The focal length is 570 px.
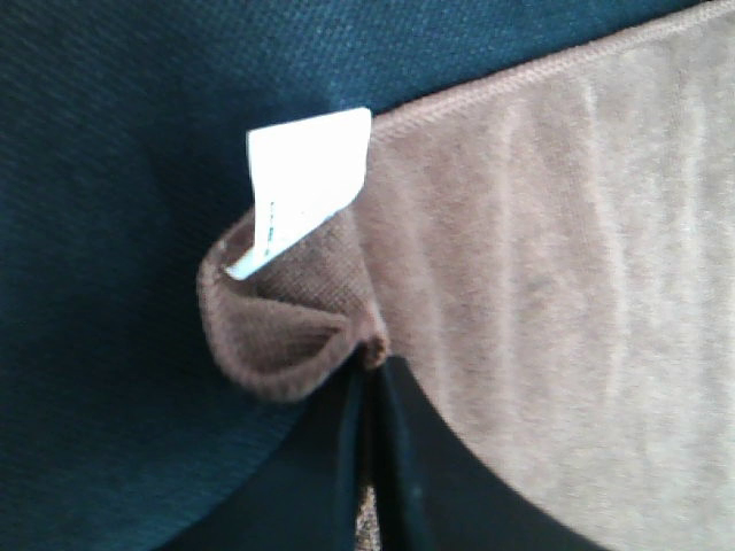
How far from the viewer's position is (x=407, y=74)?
0.446 feet

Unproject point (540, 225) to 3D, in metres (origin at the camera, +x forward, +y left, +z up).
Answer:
(0.155, -0.048, 0.007)

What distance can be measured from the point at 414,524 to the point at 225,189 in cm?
7.8

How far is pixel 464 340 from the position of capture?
0.147 meters

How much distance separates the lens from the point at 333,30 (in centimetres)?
12.7

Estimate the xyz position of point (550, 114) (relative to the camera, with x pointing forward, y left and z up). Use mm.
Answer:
(155, -51, 37)

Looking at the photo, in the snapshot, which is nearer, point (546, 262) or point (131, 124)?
point (131, 124)

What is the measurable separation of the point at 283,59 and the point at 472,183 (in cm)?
5.6

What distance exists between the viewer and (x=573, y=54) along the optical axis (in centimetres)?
15.7

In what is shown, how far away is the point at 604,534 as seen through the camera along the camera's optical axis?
0.564ft

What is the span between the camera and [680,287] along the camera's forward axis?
0.592 ft

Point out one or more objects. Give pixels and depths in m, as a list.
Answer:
- small white tag (308, 185): 0.115 m

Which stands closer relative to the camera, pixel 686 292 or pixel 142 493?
pixel 142 493

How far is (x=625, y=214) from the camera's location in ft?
0.553

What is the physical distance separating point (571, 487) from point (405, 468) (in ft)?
0.363

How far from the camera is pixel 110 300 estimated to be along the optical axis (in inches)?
4.38

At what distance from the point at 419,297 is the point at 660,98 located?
0.100 meters

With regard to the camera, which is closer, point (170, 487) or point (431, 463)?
point (431, 463)
